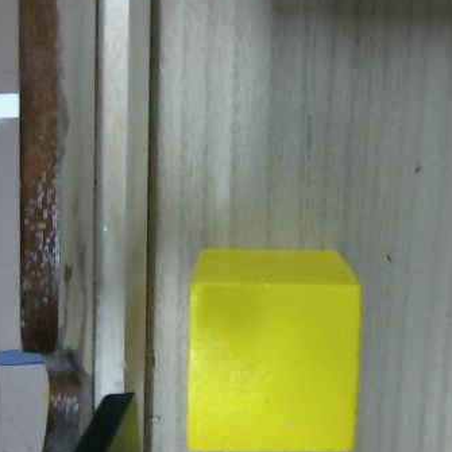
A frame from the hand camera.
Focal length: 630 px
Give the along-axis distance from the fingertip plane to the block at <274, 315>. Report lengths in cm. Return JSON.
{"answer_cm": 1.2}

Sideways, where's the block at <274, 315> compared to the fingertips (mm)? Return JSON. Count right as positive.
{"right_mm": -13}

